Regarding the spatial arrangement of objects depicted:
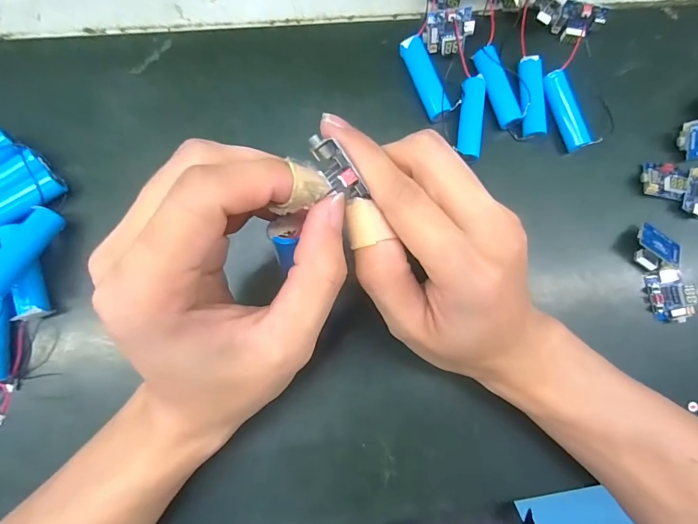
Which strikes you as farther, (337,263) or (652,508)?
(652,508)

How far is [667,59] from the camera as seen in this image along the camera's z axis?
26.1 cm

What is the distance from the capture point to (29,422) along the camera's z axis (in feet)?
0.756

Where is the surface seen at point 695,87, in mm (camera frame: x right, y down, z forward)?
(241, -121, 260)

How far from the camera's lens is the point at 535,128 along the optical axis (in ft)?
0.797

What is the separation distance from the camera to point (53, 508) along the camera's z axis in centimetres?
17.3

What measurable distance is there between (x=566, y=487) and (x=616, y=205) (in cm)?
17.7

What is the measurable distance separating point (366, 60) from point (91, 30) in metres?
0.165

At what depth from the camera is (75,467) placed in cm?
18.1

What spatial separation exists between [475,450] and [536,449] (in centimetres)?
3.4

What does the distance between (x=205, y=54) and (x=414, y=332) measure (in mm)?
218

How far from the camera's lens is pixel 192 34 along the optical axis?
25.8 centimetres

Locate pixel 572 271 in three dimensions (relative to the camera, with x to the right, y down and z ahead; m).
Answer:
(0.142, 0.006, 0.239)

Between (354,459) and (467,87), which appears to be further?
(467,87)

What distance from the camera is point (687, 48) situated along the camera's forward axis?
10.32 inches

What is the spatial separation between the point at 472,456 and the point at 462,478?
14 millimetres

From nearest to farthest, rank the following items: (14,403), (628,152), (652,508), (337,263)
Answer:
(337,263) < (652,508) < (14,403) < (628,152)

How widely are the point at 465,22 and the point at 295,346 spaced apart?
227 mm

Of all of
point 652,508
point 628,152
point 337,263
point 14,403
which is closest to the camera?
point 337,263

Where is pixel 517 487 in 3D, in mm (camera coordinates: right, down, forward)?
(99, 132, 215)

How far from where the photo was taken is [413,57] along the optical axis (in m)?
0.247

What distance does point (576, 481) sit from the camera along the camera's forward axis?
0.676 ft
